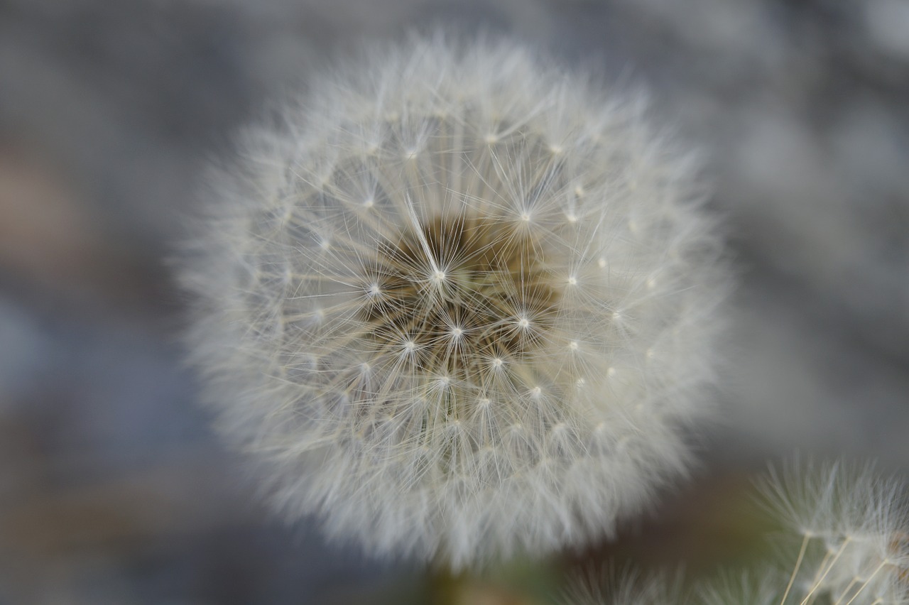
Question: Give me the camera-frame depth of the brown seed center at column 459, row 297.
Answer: Around 64 millimetres.

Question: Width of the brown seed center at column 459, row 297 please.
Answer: 14 millimetres, roughly.

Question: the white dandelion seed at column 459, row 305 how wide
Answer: Approximately 41 millimetres.

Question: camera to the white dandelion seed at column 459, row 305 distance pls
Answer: Close to 65 millimetres.

